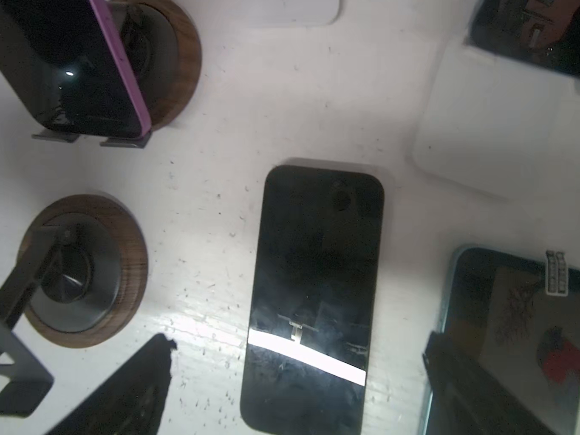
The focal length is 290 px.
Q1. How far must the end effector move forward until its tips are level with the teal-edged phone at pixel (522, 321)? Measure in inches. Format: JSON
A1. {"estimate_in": 1.7}

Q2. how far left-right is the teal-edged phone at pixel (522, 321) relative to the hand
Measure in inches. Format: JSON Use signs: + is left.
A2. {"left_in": -4.6}

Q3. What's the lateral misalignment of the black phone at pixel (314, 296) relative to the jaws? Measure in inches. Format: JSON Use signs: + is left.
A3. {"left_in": -0.3}

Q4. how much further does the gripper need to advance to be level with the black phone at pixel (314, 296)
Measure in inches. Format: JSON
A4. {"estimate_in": 2.4}

